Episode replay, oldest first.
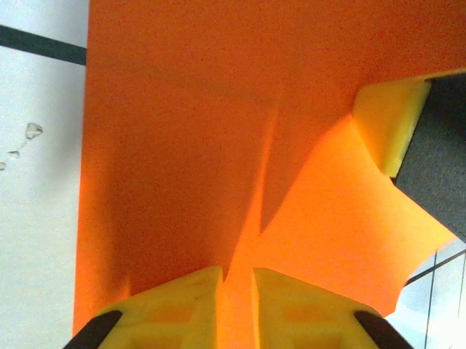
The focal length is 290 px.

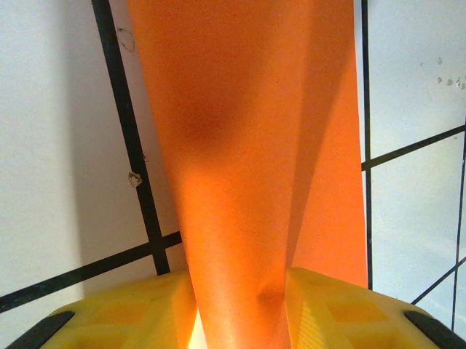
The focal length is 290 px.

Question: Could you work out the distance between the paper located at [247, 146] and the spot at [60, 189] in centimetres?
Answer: About 5.0 centimetres.

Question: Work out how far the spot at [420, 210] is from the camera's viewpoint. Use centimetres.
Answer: About 16.4 centimetres.

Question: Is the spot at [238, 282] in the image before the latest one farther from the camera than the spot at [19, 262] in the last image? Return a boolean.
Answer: True

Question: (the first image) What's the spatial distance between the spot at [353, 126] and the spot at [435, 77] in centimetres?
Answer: About 5.2 centimetres.

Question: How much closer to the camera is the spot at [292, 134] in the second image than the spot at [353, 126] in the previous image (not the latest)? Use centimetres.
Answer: 3.8 centimetres.

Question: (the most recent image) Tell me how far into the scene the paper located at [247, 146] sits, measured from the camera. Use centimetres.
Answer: About 8.5 centimetres.

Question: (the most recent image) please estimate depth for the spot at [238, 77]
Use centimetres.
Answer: About 8.0 centimetres.

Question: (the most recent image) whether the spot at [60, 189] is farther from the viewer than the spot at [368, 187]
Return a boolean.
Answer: False

